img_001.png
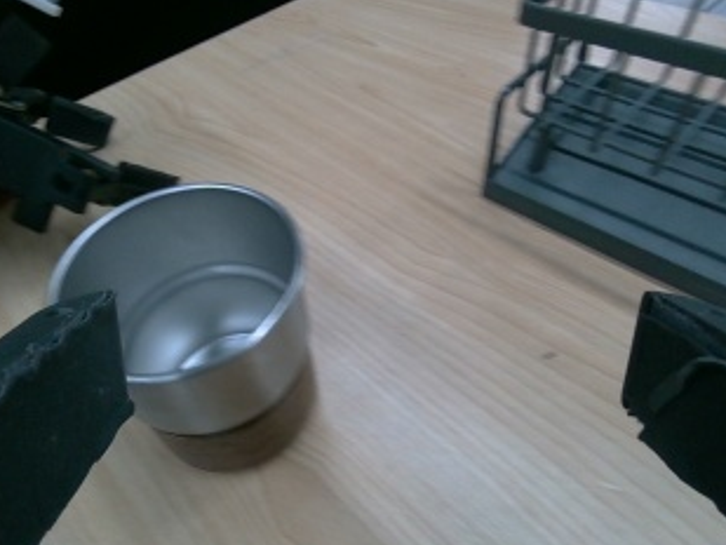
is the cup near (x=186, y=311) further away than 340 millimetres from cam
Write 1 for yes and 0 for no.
0
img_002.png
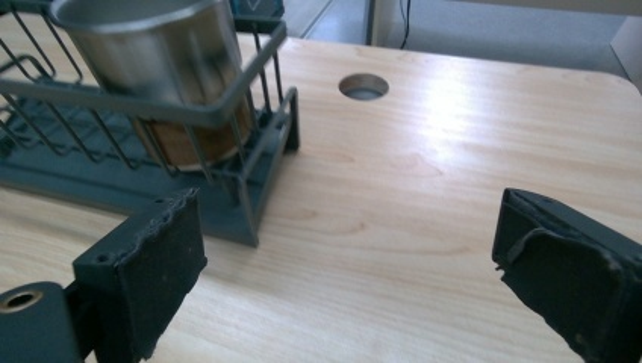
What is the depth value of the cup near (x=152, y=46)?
130 millimetres
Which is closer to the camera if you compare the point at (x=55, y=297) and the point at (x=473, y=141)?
the point at (x=55, y=297)
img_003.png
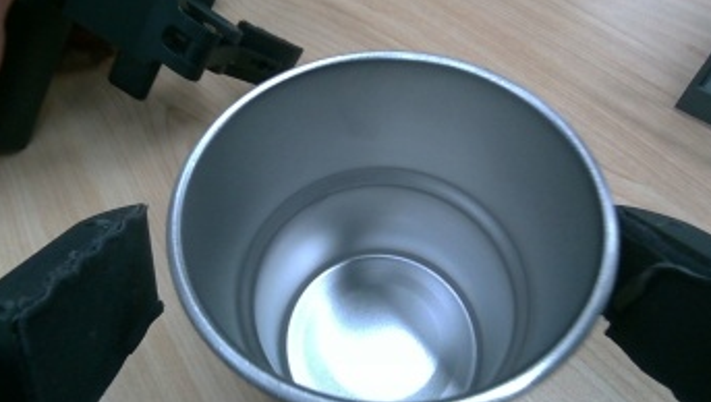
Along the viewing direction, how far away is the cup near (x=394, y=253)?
136 millimetres
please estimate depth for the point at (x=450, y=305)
127 millimetres
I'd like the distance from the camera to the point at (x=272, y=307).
119 millimetres
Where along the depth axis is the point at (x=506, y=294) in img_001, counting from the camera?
244 millimetres
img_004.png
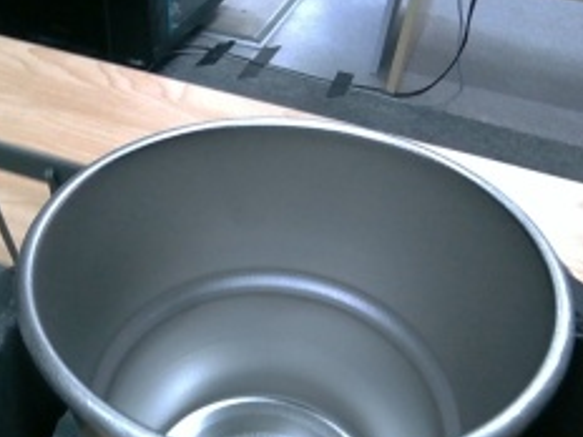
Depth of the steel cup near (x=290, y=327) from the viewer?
123 millimetres
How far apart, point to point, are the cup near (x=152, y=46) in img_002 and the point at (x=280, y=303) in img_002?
141 millimetres
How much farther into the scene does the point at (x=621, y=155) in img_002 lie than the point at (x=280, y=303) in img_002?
67 millimetres
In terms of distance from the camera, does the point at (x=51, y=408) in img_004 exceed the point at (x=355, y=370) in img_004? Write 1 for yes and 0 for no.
0
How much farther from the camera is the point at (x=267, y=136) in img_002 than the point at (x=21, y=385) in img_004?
123 millimetres
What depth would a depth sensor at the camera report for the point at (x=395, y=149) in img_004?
99 millimetres
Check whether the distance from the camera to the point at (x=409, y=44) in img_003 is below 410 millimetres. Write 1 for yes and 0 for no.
1
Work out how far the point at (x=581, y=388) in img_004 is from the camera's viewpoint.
74 millimetres
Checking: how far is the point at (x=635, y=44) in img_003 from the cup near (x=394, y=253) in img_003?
187 millimetres
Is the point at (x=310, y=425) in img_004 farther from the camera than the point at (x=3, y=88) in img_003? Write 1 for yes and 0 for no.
0
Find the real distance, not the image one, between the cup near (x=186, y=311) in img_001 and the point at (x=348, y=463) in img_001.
88 millimetres
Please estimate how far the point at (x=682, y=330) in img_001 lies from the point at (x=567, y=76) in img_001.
252 millimetres
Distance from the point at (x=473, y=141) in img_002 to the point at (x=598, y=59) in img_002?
1963 millimetres
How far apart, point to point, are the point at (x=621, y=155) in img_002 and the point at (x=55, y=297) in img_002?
342 millimetres
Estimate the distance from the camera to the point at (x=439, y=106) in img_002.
301 millimetres
